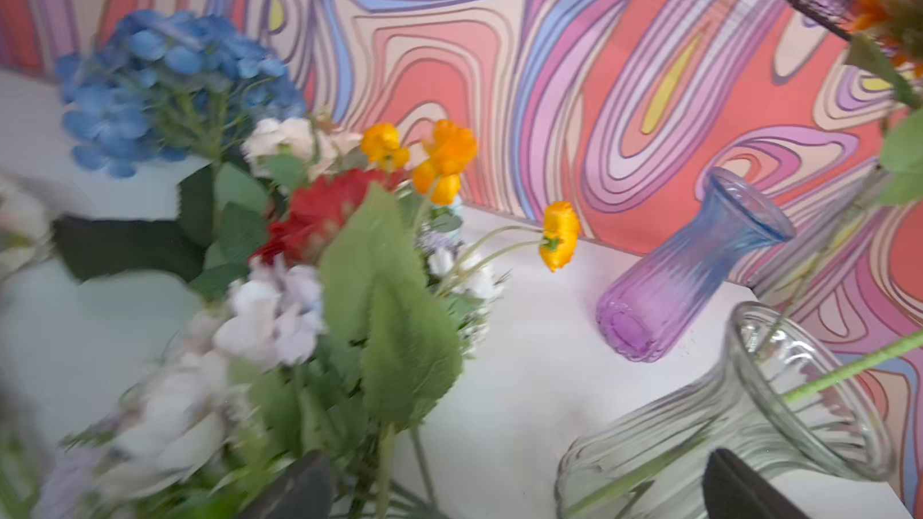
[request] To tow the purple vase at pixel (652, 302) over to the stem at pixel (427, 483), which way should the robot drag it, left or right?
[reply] left
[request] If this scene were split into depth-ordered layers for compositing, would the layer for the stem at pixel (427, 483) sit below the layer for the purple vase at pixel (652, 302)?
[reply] no
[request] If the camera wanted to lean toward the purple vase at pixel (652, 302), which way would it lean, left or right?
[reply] right
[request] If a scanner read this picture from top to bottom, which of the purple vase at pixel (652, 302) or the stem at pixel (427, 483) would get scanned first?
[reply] the purple vase
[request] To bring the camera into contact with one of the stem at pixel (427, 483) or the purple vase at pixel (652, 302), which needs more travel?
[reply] the purple vase
